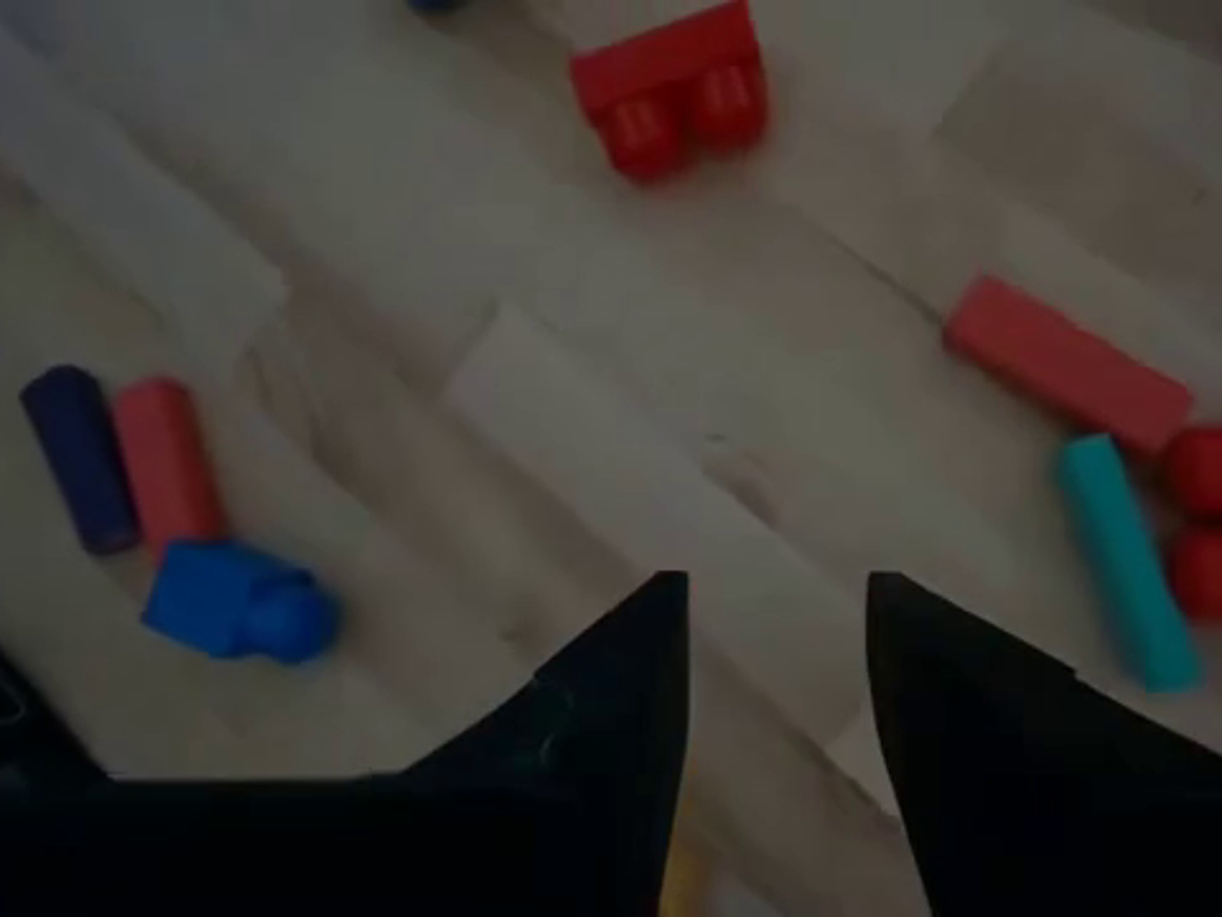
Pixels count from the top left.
For the quickest grab of the red bar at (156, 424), should the gripper parked at the right or left edge of the picture be used?
a: right b: left

b: left

When passing the small blue block at (1146, 622) over to the red bar, does the object travel leftward in the photo?
a: no b: yes

b: yes

The small blue block at (1146, 622) gets reached by a sideways scan starting at the image centre if the scan goes which way, right or left?
a: right b: left

a: right

